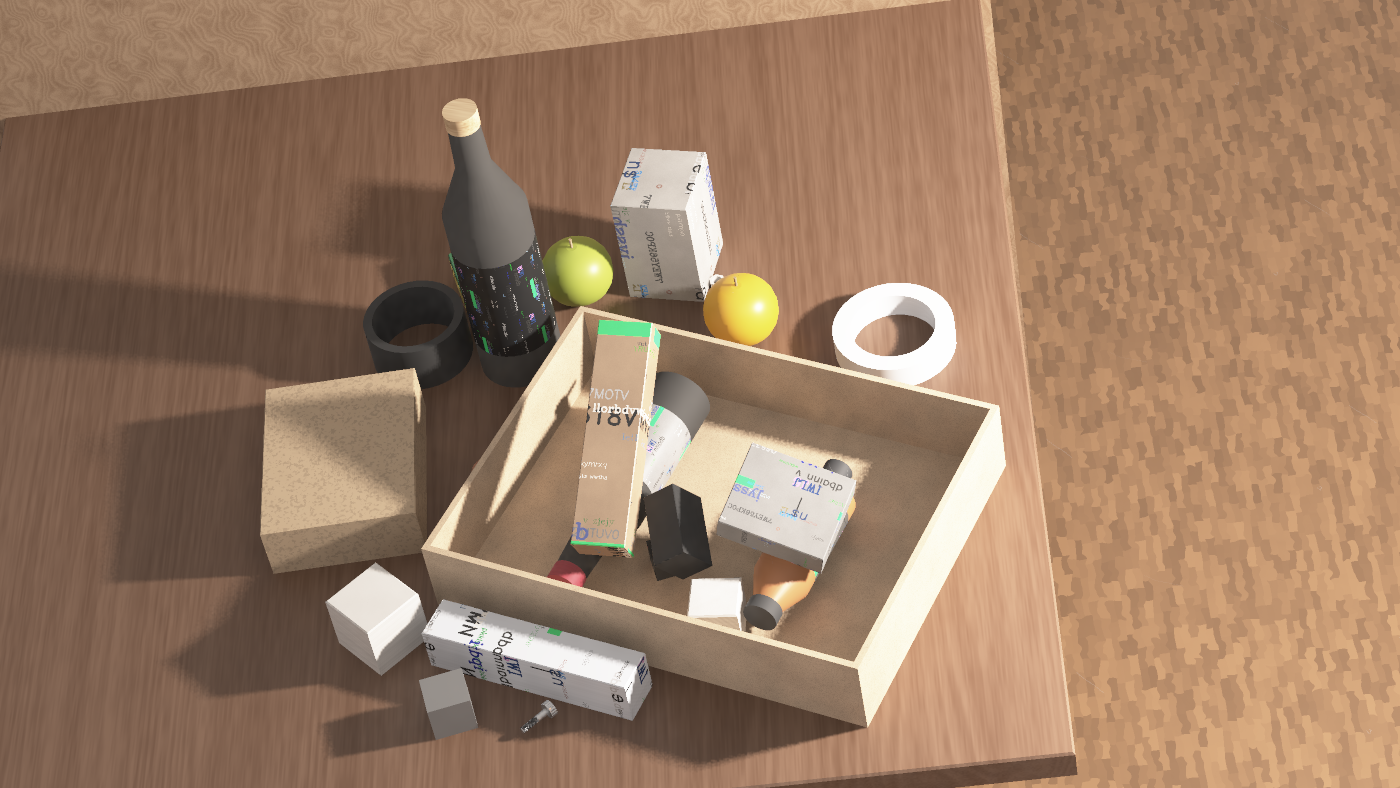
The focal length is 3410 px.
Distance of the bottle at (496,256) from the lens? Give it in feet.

The bottle at (496,256) sits 10 ft from the camera.

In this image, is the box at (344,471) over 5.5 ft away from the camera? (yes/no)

Yes

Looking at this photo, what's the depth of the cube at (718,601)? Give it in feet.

The cube at (718,601) lies at roughly 9 ft from the camera.

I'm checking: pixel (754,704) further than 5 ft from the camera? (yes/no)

Yes

